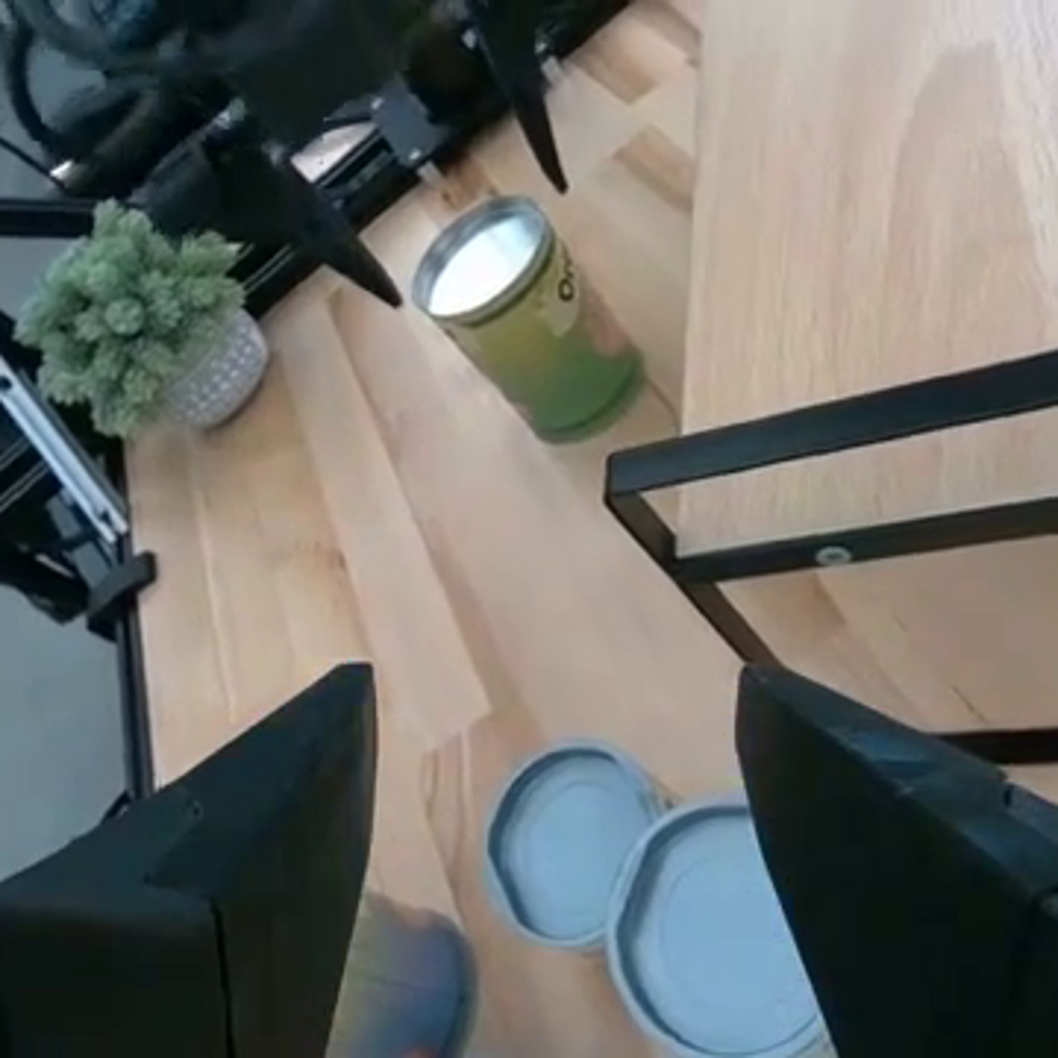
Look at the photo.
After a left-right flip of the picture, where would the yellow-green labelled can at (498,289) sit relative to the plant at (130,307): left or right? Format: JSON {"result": "left"}
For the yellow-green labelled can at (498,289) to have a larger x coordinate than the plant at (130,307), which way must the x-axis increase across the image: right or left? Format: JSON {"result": "right"}
